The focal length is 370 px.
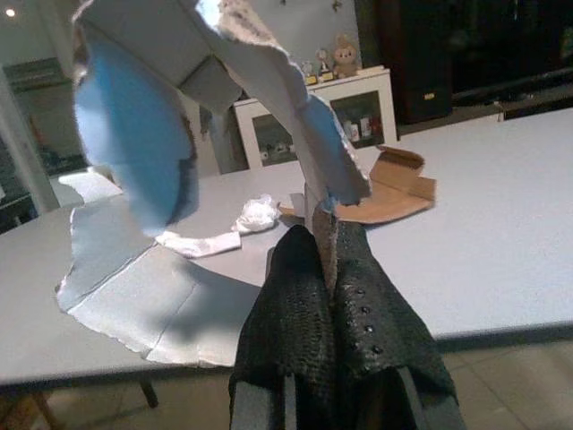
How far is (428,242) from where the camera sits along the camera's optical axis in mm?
367

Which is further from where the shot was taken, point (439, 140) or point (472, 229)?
point (439, 140)

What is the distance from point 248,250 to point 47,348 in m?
0.216

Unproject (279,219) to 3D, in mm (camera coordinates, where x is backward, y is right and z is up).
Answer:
(-491, -15, -8)

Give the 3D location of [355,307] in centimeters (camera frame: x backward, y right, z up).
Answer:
(-6.1, 1.1, -1.6)

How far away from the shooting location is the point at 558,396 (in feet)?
2.815

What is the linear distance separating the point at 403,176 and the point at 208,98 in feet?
1.354

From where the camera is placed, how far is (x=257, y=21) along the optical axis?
0.068 meters

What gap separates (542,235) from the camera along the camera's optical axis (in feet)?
1.101

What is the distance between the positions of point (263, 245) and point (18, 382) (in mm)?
260

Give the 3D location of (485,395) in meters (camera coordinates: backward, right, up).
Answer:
(-0.900, 0.490, -0.455)

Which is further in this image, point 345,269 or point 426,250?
point 426,250

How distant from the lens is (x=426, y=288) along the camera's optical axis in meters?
0.296

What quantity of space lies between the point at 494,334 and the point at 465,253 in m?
0.112

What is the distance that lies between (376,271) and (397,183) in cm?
44.8

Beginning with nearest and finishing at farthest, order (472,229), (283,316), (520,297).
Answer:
(283,316), (520,297), (472,229)

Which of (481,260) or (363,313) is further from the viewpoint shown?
(481,260)

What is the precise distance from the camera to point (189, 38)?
9.3cm

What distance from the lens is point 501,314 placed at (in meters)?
0.248

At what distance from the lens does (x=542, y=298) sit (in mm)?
255

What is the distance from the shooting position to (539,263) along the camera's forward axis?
0.294 meters

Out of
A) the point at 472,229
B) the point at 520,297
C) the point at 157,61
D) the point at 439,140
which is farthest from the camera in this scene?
the point at 439,140

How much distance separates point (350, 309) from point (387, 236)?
1.149 feet
